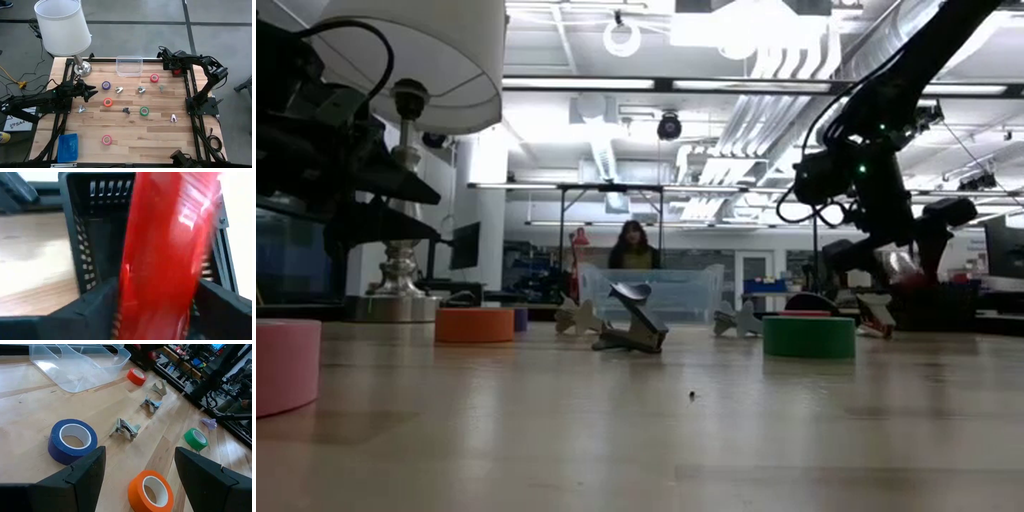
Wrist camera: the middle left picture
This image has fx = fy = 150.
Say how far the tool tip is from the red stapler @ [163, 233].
around 4.2 cm
